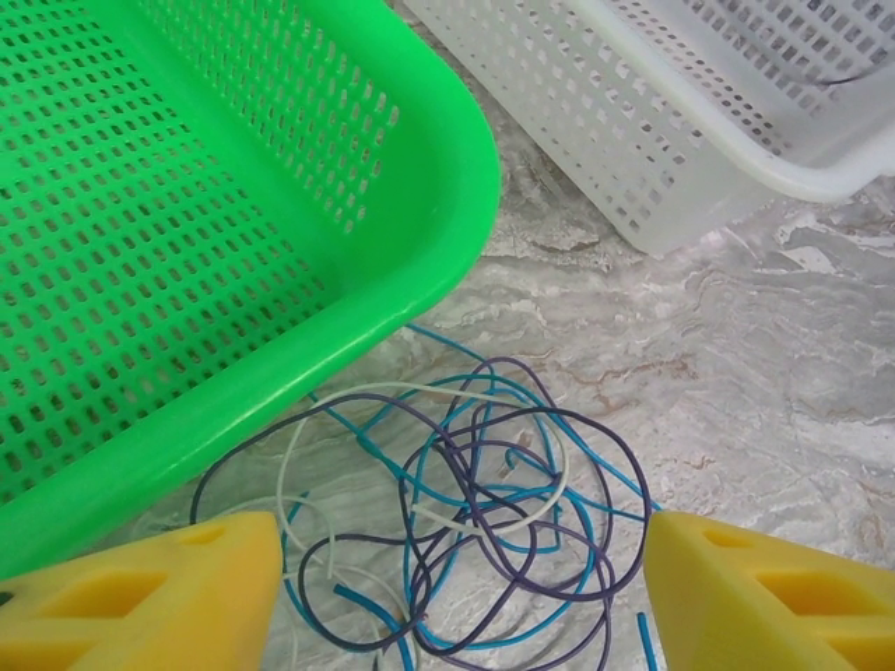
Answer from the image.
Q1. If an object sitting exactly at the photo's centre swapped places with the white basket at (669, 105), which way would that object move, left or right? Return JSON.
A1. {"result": "right"}

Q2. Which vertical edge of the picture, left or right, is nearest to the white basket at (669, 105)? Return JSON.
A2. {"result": "right"}

